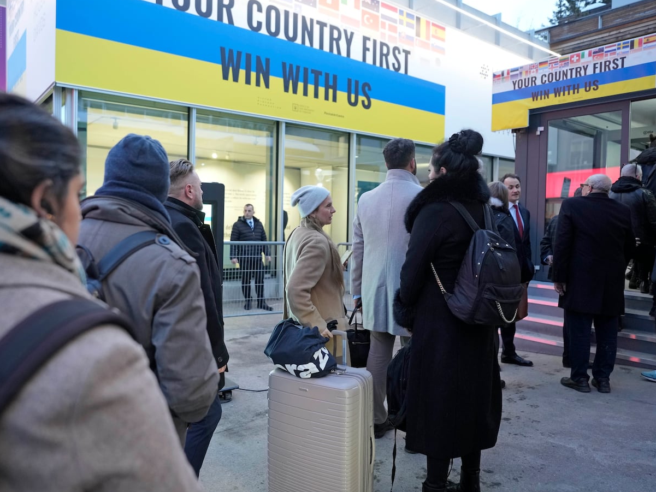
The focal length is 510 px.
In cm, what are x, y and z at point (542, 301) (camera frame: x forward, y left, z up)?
(697, -286, -74)

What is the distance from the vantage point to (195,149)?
8552 millimetres

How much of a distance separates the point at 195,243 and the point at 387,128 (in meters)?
8.90

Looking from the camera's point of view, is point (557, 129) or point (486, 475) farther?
point (557, 129)

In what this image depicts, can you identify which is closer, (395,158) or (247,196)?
(395,158)

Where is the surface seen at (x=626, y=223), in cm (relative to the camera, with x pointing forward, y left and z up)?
(477, -271, 21)

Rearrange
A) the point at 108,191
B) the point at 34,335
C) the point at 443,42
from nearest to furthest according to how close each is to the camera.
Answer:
the point at 34,335 → the point at 108,191 → the point at 443,42

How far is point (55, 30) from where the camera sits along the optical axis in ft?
22.0

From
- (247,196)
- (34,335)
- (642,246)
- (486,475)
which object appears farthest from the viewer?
(247,196)

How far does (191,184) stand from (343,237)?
8185 mm

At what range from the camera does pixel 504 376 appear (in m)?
5.26

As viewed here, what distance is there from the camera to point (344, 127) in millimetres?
10152

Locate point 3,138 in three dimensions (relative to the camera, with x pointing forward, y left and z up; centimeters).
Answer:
(81, 52, 17)

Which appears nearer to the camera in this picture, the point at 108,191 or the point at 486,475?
the point at 108,191

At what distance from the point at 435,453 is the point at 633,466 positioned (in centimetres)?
168

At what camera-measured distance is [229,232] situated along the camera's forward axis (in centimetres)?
904

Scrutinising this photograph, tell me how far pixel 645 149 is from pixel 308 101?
18.0 ft

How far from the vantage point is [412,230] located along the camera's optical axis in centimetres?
284

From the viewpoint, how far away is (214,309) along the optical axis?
91.4 inches

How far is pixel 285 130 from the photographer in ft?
31.5

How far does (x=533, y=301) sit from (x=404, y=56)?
6.27 meters

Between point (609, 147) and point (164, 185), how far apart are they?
7.49m

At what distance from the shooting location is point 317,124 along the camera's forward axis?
983 cm
